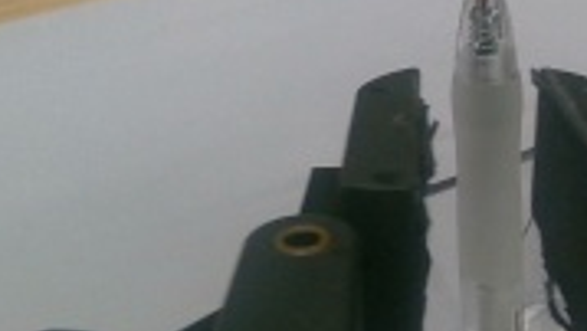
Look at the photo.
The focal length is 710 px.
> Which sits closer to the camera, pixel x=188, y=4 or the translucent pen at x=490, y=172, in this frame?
translucent pen at x=490, y=172
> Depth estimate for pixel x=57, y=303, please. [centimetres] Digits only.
22.5
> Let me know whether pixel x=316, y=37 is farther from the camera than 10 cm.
yes
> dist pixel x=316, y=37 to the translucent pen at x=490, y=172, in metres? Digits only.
0.197
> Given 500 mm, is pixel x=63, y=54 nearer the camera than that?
yes
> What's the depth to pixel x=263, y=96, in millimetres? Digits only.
267
